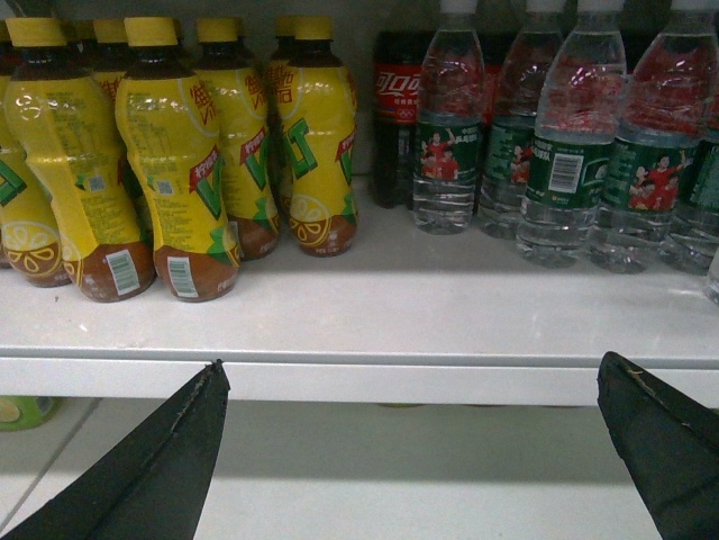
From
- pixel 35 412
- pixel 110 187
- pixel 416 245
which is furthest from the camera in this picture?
pixel 35 412

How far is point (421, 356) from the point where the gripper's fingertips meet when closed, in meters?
0.23

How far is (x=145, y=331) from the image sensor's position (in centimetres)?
34.6

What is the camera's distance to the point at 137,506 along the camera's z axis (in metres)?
0.07

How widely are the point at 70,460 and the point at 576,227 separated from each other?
612 mm

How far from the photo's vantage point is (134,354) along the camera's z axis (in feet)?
1.08

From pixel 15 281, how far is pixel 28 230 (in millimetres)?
69

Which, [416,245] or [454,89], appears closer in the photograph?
[454,89]

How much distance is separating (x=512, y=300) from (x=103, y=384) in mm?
325

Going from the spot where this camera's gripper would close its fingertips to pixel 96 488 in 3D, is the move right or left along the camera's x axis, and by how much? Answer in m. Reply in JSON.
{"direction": "left", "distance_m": 0.048}

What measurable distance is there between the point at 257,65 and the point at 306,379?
0.878ft

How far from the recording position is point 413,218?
53.1 cm

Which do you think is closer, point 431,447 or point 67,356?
point 67,356

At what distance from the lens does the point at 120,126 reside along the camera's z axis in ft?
1.00

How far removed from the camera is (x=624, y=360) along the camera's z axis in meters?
0.09

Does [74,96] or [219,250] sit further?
[219,250]

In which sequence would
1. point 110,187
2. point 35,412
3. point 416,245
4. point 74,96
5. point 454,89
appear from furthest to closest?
point 35,412 > point 416,245 > point 454,89 > point 110,187 > point 74,96

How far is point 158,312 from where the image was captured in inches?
14.41

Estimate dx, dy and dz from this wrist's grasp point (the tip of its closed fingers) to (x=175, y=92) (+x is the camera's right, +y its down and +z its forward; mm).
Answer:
(-135, -147, 196)

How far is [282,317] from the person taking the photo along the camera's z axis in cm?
36.2

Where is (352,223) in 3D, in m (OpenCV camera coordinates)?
(-0.016, -0.057, 0.441)

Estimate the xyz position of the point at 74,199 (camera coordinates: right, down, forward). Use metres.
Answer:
(-0.214, -0.060, 0.328)

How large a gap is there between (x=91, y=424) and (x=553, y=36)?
674mm

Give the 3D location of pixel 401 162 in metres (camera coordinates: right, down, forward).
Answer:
(0.037, -0.134, 0.511)

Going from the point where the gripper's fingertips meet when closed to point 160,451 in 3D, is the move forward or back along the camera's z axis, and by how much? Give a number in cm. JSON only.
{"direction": "back", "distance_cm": 2.8}

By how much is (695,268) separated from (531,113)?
20.8 centimetres

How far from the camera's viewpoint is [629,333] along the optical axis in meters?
0.34
